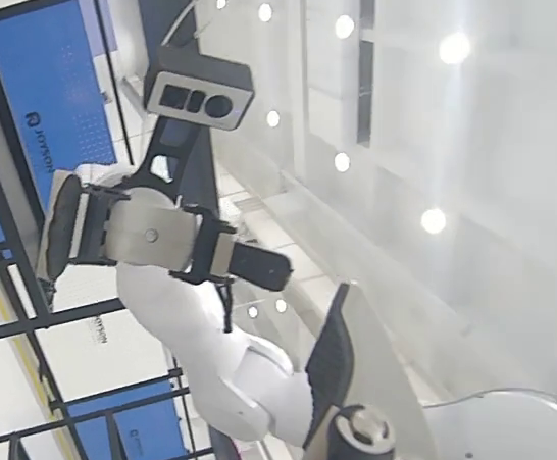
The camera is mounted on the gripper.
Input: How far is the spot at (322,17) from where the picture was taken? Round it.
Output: 528 centimetres
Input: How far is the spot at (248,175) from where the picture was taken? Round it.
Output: 643 centimetres
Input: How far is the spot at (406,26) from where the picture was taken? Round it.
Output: 488 centimetres
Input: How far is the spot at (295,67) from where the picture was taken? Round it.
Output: 560 centimetres
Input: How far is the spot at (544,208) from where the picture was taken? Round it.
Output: 462 centimetres
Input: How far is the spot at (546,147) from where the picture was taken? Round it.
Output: 444 centimetres
